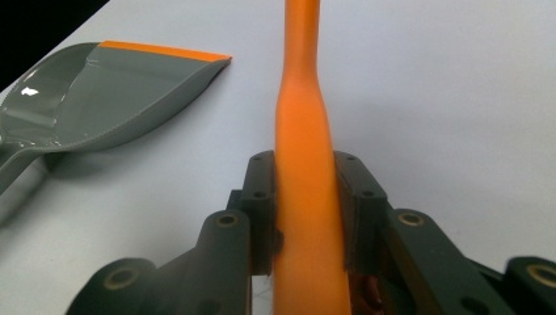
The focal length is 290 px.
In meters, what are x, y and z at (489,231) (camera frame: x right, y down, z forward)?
(0.101, 0.035, 0.134)

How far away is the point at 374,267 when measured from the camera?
77mm

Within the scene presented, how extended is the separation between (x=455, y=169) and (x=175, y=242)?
164 millimetres

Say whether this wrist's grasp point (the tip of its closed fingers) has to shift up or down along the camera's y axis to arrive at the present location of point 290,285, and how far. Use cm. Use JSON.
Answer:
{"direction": "down", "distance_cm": 2.5}

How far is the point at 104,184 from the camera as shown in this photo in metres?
0.207

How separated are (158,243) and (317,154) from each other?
0.418 ft

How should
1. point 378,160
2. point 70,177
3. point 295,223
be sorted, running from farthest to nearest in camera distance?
point 70,177 > point 378,160 > point 295,223

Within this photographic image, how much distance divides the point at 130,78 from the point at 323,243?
263mm

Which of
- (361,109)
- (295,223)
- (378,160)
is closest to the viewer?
(295,223)

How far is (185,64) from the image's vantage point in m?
0.256

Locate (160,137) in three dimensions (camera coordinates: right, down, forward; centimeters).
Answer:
(-9.0, -1.6, 22.0)

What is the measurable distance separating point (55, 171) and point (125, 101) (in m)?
0.078

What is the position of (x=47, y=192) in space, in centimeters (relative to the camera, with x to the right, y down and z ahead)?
(-17.6, 2.6, 21.6)

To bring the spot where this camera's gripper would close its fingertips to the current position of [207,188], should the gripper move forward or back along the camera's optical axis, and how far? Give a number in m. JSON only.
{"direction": "forward", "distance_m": 0.072}

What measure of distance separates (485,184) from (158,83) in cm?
25.3

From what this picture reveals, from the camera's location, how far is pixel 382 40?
223 mm

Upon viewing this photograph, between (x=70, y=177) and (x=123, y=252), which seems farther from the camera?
(x=70, y=177)

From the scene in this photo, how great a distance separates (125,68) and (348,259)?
287 mm

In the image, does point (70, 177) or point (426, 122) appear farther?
point (70, 177)

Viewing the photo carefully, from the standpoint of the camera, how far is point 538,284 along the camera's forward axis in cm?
5.2

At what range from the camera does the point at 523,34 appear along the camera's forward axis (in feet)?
0.633

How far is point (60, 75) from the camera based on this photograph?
0.930 feet

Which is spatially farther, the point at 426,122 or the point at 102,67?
the point at 102,67

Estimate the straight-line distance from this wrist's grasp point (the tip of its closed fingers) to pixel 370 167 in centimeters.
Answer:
7.1

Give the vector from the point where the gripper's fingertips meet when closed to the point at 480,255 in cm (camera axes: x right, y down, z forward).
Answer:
(8.4, 3.6, 1.7)

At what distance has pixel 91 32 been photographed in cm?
35.2

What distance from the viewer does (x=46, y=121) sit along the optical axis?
0.245 m
